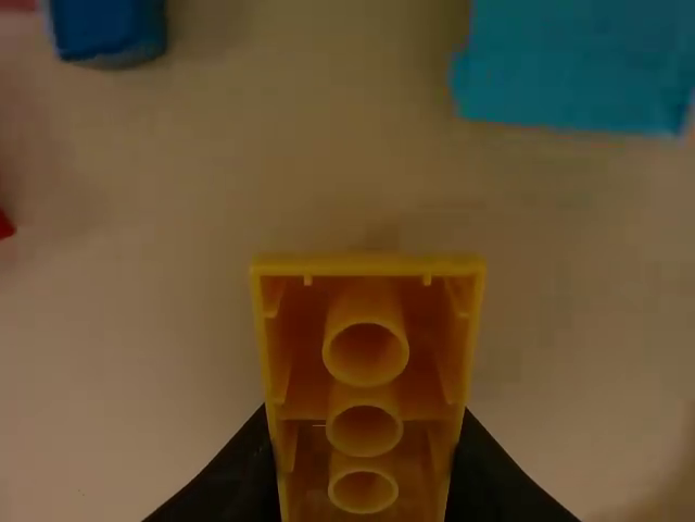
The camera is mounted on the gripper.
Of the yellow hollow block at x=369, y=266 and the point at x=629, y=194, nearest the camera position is the yellow hollow block at x=369, y=266.
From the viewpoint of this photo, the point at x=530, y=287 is 9.4 centimeters away.
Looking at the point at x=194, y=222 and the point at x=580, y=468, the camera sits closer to the point at x=194, y=222.
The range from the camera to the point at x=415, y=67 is 7.9 centimeters.
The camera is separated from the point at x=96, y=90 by 7.8 centimeters.
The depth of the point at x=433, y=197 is 8.7 centimeters.
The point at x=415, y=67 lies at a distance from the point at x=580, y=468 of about 10.8 centimeters.
